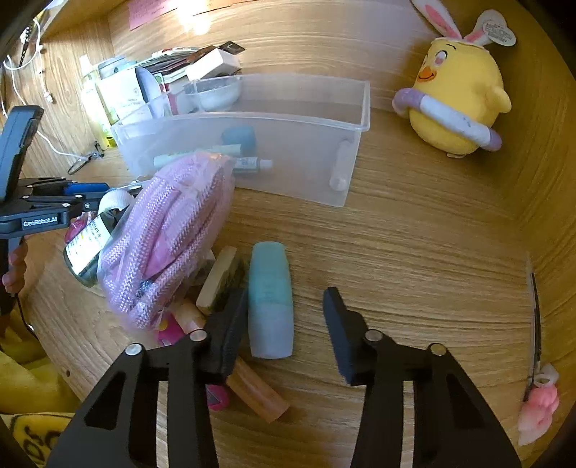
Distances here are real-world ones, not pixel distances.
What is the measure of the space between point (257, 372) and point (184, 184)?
11.3cm

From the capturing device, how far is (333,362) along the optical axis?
0.104 meters

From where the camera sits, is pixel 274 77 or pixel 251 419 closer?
pixel 251 419

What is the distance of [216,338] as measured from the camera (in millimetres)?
75

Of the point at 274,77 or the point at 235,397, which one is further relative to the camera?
the point at 274,77

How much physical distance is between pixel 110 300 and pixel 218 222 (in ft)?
0.267

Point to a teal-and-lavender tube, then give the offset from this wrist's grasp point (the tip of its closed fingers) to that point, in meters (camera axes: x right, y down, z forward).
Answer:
[270,299], offset (-0.008, -0.005, -0.017)

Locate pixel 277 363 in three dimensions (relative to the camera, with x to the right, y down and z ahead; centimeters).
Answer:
(-0.3, 6.7, 10.6)

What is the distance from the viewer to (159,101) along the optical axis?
217mm

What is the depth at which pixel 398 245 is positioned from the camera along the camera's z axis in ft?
0.488

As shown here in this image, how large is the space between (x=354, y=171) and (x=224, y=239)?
0.140 metres

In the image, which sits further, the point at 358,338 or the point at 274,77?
the point at 274,77

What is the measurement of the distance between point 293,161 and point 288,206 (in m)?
0.039

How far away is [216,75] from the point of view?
0.967ft

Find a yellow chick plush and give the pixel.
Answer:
(457, 97)

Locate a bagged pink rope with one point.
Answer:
[169, 234]

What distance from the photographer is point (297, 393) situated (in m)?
0.095

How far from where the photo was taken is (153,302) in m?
0.096

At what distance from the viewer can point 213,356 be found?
67mm

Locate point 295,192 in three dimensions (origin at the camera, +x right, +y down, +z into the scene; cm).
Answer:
(1.0, -3.8, 17.9)
